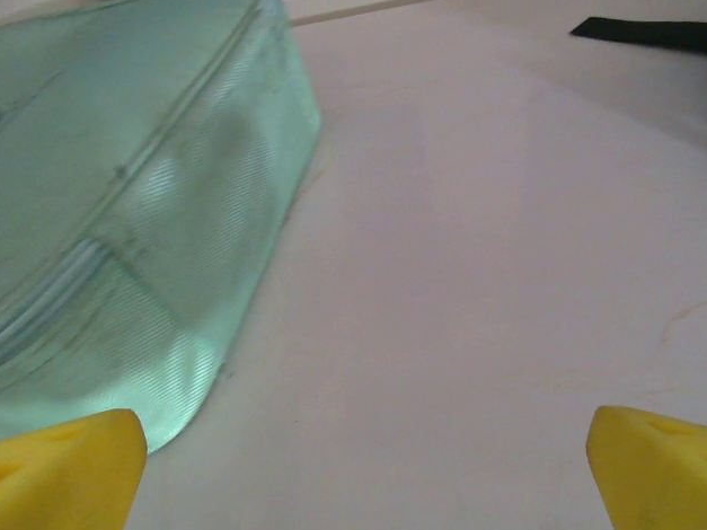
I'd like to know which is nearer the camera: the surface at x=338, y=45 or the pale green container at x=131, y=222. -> pale green container at x=131, y=222
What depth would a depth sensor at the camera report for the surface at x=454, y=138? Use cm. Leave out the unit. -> 26.1
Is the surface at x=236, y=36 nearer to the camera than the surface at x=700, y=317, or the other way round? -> surface at x=700, y=317
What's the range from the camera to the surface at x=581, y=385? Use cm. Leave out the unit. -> 15.7
